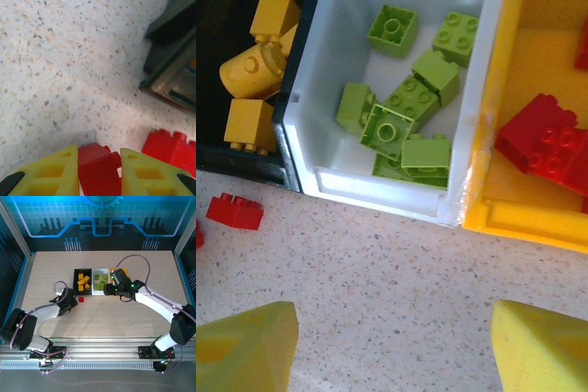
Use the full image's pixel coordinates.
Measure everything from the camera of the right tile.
In the photo, the yellow bin @ x=550, y=224 is found to the right of the gripper.
For the fingers to line up with the white bin @ x=371, y=184, the hand should shift 0.5 inches to the left.
Ignoring sideways offset, the yellow bin @ x=550, y=224 is ahead of the fingertips along the gripper's pointing direction by 3.8 inches.
